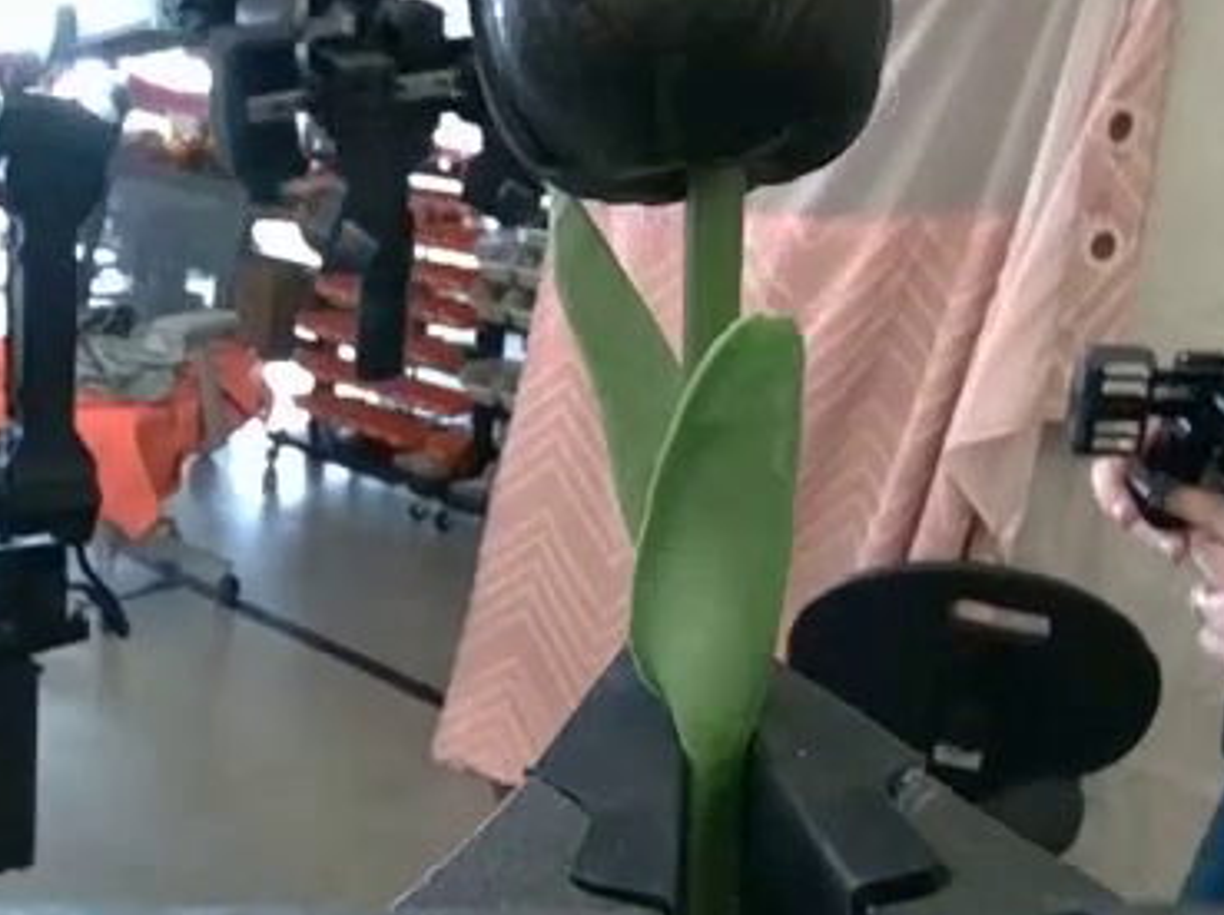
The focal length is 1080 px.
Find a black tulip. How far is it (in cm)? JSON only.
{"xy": [678, 44], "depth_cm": 9.3}
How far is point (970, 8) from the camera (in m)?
1.643
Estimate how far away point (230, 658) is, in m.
2.742
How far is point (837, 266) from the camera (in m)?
1.816
